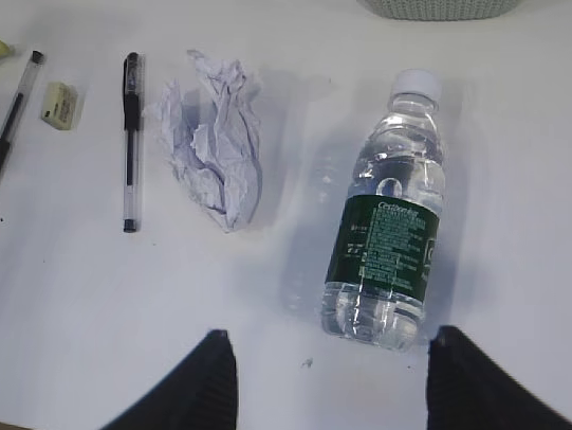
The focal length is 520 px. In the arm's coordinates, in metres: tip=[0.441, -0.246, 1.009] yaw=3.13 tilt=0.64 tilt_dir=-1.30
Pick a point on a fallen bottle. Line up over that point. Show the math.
Fallen bottle: pixel (390, 248)
Going straight down, the gripper lands at: (385, 337)
Gap right in the picture ≈ 0.004 m
Gap up in the picture ≈ 0.049 m
Picture right, in the arm's axes = (cos(yaw), sin(yaw)) = (cos(3.13), sin(3.13)) = (-1.000, 0.012)
Picture up, in the arm's axes = (-sin(yaw), cos(yaw)) = (-0.012, -1.000)
Move = gap right × picture right + gap up × picture up = 0.004 × (-1.000, 0.012) + 0.049 × (-0.012, -1.000) = (-0.005, -0.049) m
Target = tip + move = (0.441, -0.246) + (-0.005, -0.049) = (0.436, -0.295) m
Distance to move = √((-0.005)² + (-0.049)²) = 0.049 m
Lined up before the move (within 0.02 m)? 0.049 ≥ 0.02, so no
